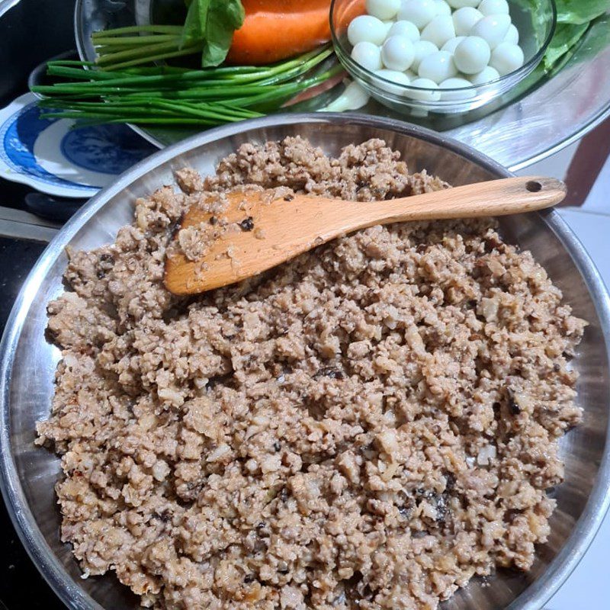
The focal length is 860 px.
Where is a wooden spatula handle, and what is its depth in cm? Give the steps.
Location: (472, 200)
Opposite edges: (362, 217), (565, 188)
Size in pixels = sqrt((565 - 362)^2 + (217 - 188)^2) = 205 px
Actual size ≈ 14.4 cm
Distance from the camera = focal length * actual size / size in pixels = 860 * 14.4 / 205 = 60.4 cm
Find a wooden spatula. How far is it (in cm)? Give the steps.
Location: (326, 220)
Opposite edges: (168, 257), (561, 184)
Size in pixels = sqrt((561 - 168)^2 + (257 - 184)^2) = 400 px
Actual size ≈ 28.2 cm
Distance from the camera = focal length * actual size / size in pixels = 860 * 28.2 / 400 = 60.6 cm
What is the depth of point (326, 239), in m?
0.601
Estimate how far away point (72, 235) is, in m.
0.627
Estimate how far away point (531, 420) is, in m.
0.566
